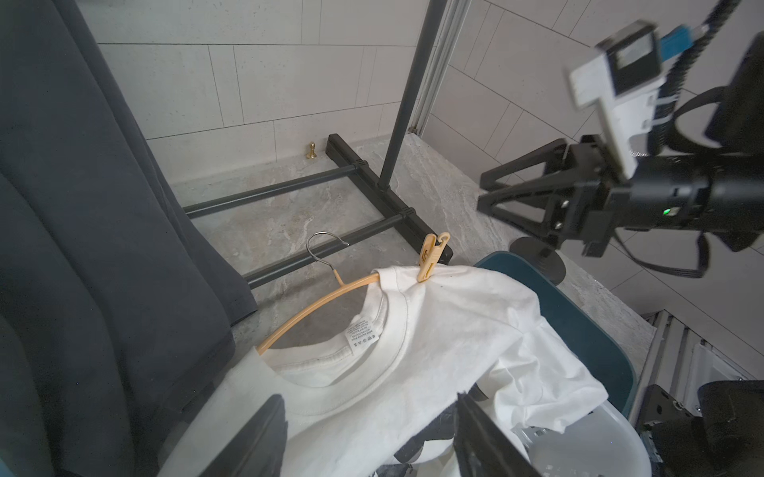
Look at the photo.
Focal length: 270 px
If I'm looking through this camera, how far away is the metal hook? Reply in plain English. Close to 42.1cm.
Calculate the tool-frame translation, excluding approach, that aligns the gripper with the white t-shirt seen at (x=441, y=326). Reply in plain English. It's 7.4cm right and 10.8cm down in the gripper's frame.
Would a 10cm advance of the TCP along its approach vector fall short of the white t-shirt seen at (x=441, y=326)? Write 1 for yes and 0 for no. 1
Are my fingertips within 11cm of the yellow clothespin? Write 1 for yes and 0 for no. 0
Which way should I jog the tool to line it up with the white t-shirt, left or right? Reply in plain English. Right.
